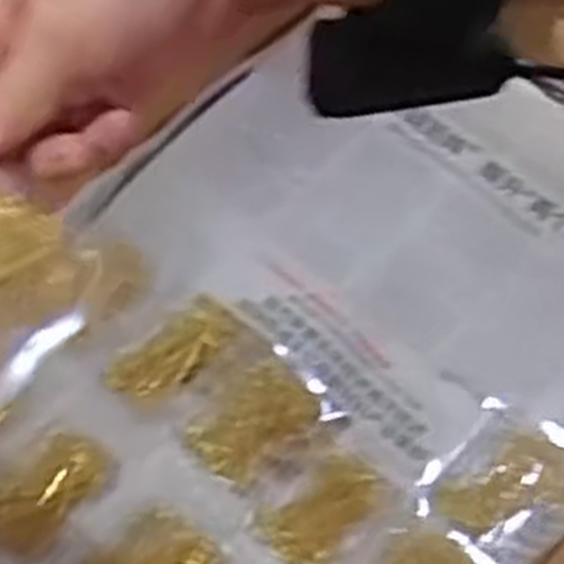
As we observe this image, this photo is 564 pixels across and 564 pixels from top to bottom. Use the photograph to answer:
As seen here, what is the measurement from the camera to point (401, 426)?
2.230 feet

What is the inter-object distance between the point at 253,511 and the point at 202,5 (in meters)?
0.328

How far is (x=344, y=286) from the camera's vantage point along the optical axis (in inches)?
28.41

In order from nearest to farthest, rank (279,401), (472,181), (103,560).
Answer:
(103,560)
(279,401)
(472,181)

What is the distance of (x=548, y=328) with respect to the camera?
72.6 centimetres

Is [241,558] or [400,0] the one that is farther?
[241,558]

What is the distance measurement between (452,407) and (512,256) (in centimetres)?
11.6

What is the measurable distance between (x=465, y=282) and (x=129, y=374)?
0.219 metres

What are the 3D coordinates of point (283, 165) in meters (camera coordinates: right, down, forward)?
(0.000, -0.074, 0.758)

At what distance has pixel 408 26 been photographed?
0.414m

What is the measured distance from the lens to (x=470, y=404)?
2.258 ft

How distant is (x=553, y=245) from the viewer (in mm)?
750

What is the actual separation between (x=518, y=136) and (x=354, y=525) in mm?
295

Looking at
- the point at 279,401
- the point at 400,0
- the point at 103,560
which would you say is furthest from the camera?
the point at 279,401

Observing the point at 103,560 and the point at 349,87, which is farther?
the point at 103,560

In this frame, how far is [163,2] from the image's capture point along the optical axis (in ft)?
1.231

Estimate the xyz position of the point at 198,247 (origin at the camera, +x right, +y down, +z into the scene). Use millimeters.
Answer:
(-52, -21, 714)

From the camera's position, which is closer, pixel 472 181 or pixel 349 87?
pixel 349 87

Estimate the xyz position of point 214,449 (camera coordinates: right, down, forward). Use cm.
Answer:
(-3.7, 9.3, 63.4)

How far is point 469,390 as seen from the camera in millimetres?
696

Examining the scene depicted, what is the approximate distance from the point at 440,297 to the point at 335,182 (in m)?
0.101

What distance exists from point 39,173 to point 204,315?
310 mm

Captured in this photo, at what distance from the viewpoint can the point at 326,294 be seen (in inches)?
28.11
